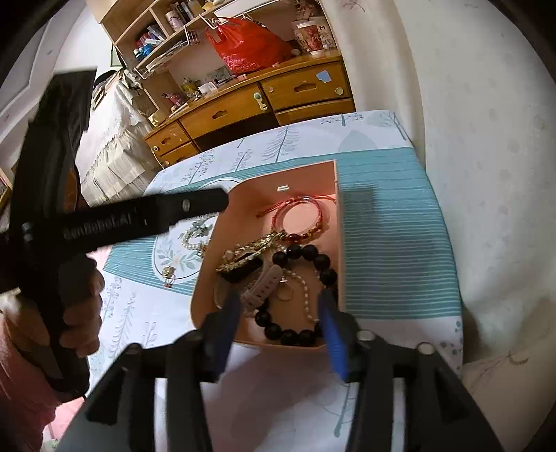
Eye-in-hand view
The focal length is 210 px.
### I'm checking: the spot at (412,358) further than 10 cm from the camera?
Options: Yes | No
No

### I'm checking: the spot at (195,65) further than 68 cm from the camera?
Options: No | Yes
Yes

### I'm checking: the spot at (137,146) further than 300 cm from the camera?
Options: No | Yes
No

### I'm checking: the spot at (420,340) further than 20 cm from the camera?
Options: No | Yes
No

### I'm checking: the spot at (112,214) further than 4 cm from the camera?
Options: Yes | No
Yes

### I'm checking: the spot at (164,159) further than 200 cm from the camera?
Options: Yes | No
No

